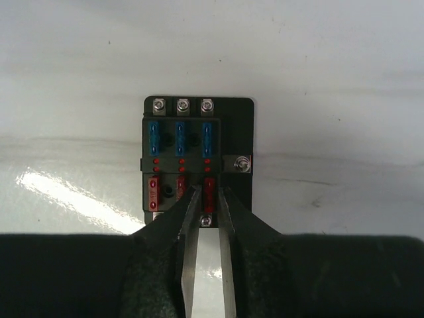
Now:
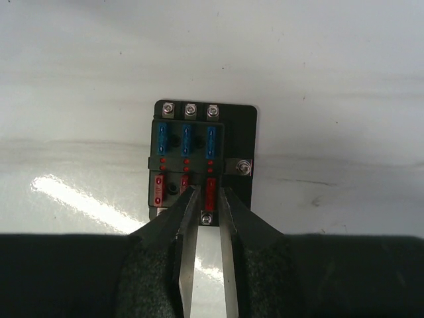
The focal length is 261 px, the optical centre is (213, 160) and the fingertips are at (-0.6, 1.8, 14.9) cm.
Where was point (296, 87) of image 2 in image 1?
[297, 80]
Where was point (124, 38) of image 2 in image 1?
[112, 26]
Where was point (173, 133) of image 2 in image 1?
[166, 131]
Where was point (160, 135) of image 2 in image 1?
[152, 134]
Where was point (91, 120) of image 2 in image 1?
[77, 116]
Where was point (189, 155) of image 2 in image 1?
[184, 154]
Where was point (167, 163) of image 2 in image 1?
[161, 164]
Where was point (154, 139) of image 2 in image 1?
[145, 139]
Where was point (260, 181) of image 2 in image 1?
[259, 181]
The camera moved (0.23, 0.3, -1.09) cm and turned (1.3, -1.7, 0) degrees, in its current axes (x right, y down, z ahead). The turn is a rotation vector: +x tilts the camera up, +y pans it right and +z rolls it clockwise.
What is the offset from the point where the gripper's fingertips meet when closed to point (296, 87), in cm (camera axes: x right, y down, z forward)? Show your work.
Same point in image 1: (297, 80)
Lens distortion: small
Without the rotation = (297, 80) rotated by (-1.3, 1.7, 0) degrees = (305, 86)
Shift in x = 305 - 296 = 9 px, too small to triangulate
Estimated depth ≈ 18.2 cm
Right of the camera = (x - centre x) * depth / focal length = (296 - 213) * 18.2 / 261 = 5.8 cm
Down from the camera = (y - centre y) * depth / focal length = (87 - 160) * 18.2 / 261 = -5.1 cm
Offset = (right, down, depth) - fingertips = (5.8, -5.1, 18.2) - (-0.6, 1.8, 14.9) = (6.4, -6.9, 3.3) cm
Between the fingers? no
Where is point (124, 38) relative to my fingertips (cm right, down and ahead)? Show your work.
Same point in image 1: (112, 26)
Lens distortion: small
Without the rotation = (112, 26) rotated by (-1.3, 1.7, 0) degrees = (122, 35)
Shift in y = 35 - 38 = -3 px, too small to triangulate
Estimated depth ≈ 17.8 cm
Right of the camera ≈ -6.2 cm
Down from the camera ≈ -8.5 cm
Offset = (right, down, depth) - fingertips = (-6.2, -8.5, 17.8) - (-0.6, 1.8, 14.9) = (-5.6, -10.3, 2.9) cm
Between the fingers? no
